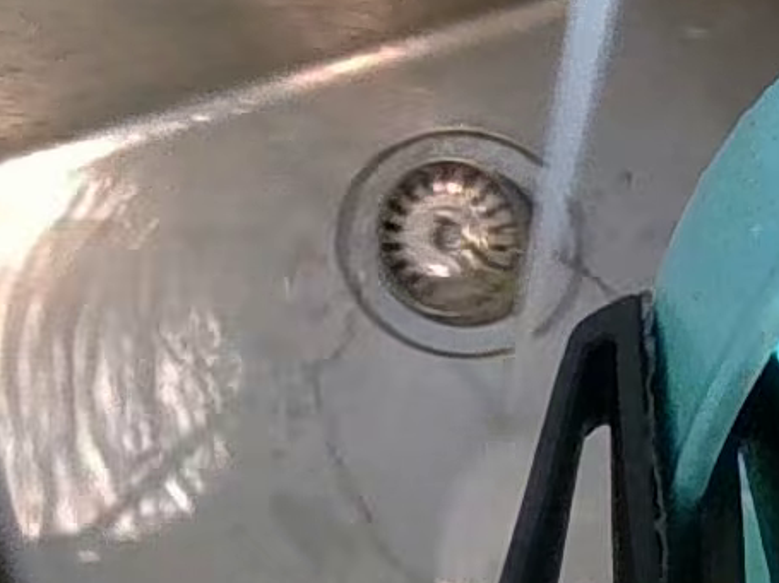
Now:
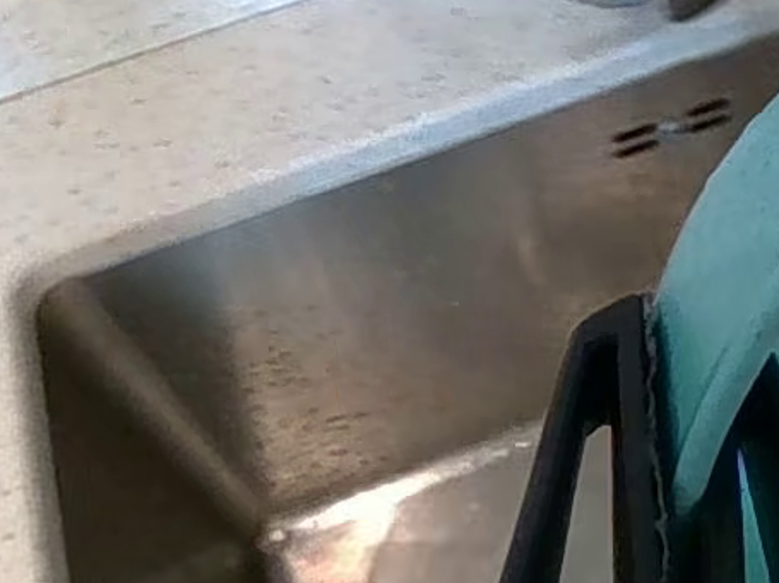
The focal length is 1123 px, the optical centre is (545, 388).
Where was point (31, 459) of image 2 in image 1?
out of view
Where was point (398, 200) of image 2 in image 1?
out of view
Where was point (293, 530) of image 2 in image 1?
out of view
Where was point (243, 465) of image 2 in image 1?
out of view
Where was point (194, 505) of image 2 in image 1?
out of view
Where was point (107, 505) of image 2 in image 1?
out of view
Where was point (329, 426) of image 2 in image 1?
out of view
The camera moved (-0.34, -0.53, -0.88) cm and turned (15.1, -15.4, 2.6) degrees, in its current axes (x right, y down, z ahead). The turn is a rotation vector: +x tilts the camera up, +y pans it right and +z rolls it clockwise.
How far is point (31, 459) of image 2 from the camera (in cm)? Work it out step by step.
In image 1: out of view, so can't triangulate
Estimated depth ~ 35.2 cm
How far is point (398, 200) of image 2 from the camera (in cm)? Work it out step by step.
In image 1: out of view, so can't triangulate
Estimated depth ~ 41.9 cm
